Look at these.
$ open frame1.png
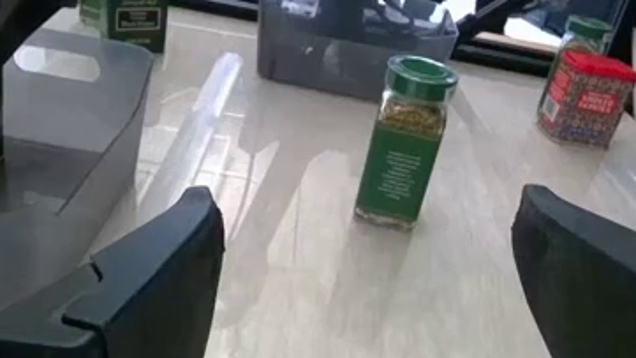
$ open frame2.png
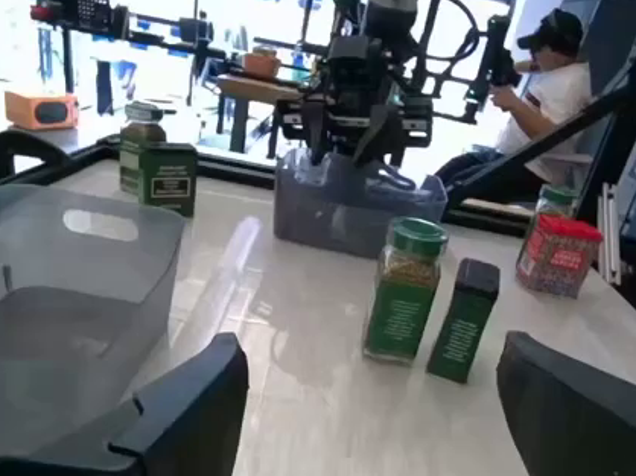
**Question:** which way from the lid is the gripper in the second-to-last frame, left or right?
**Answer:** Left

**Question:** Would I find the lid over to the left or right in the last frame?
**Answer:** Right

